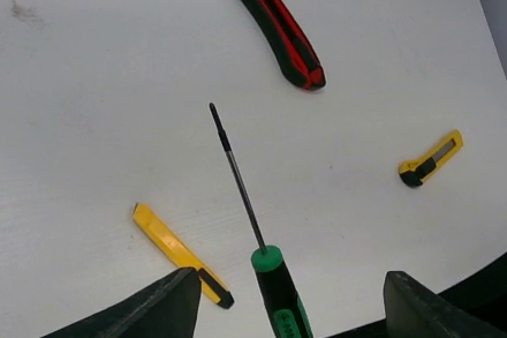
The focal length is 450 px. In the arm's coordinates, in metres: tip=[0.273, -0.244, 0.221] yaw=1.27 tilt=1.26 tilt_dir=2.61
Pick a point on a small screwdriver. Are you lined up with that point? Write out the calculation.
Small screwdriver: at (286, 313)
Going straight down, the gripper lands at: (292, 278)
Offset right in the image ≈ 0.000 m
Offset up in the image ≈ -0.011 m
Image right, in the arm's axes = (cos(yaw), sin(yaw)) = (cos(1.27), sin(1.27)) = (0.296, 0.955)
Image up, in the arm's axes = (-sin(yaw), cos(yaw)) = (-0.955, 0.296)
Move = offset right · image right + offset up · image up = 0.000 · (0.296, 0.955) + (-0.011) · (-0.955, 0.296) = (0.011, -0.003) m
Goal = tip + move = (0.273, -0.244) + (0.011, -0.003) = (0.284, -0.247) m
Length of the move = √(0.011² + (-0.003)²) = 0.011 m
Lined up (within 0.02 m)? 0.011 < 0.02, so yes
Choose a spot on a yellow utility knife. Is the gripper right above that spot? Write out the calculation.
Yellow utility knife: at (148, 220)
Going straight down, the gripper lands at: (292, 278)
Offset right in the image ≈ 0.001 m
Offset up in the image ≈ 0.070 m
Image right, in the arm's axes = (cos(yaw), sin(yaw)) = (cos(1.27), sin(1.27)) = (0.296, 0.955)
Image up, in the arm's axes = (-sin(yaw), cos(yaw)) = (-0.955, 0.296)
Move = offset right · image right + offset up · image up = 0.001 · (0.296, 0.955) + 0.070 · (-0.955, 0.296) = (-0.067, 0.022) m
Goal = tip + move = (0.273, -0.244) + (-0.067, 0.022) = (0.206, -0.222) m
Length of the move = √((-0.067)² + 0.022²) = 0.071 m
Lined up (within 0.02 m)? 0.071 ≥ 0.02, so no
